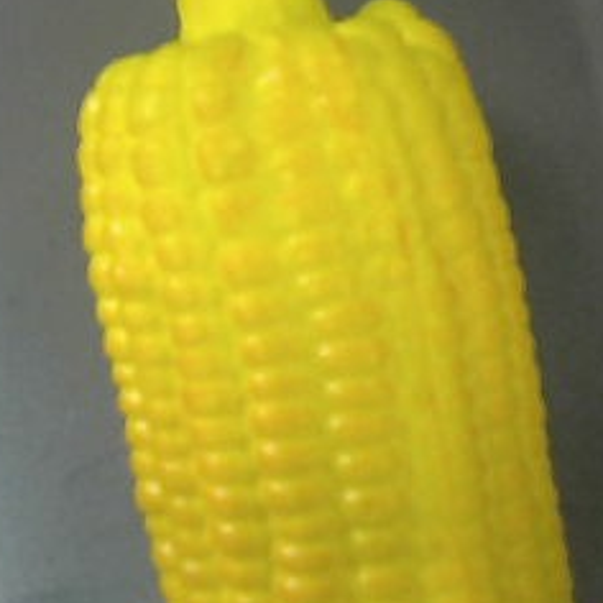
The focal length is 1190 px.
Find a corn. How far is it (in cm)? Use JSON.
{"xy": [307, 277], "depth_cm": 12.6}
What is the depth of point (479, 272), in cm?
13.2
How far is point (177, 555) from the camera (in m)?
0.14
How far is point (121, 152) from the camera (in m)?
0.13
